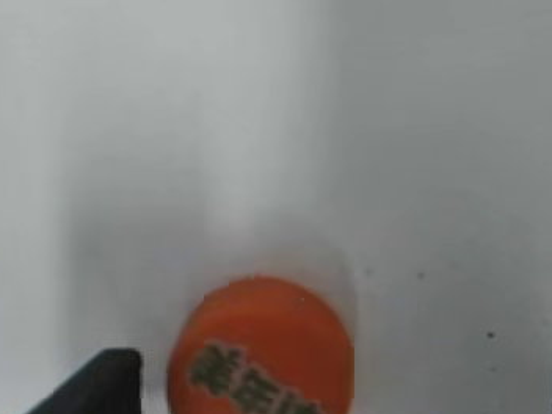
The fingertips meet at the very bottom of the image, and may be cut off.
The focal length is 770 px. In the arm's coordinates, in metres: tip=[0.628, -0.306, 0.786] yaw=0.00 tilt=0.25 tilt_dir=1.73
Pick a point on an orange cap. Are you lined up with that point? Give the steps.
Orange cap: at (262, 375)
Where the gripper would land: (350, 405)
Error right in the picture ≈ -0.011 m
Error up in the picture ≈ 0.011 m
Picture right, in the arm's axes = (cos(yaw), sin(yaw)) = (cos(0.00), sin(0.00)) = (1.000, 0.000)
Picture up, in the arm's axes = (-sin(yaw), cos(yaw)) = (0.000, 1.000)
Move = error right × picture right + error up × picture up = -0.011 × (1.000, 0.000) + 0.011 × (0.000, 1.000) = (-0.011, 0.011) m
Target = tip + move = (0.628, -0.306) + (-0.011, 0.011) = (0.617, -0.295) m
Length of the move = √((-0.011)² + 0.011²) = 0.016 m
Lined up (within 0.02 m)? 0.016 < 0.02, so yes
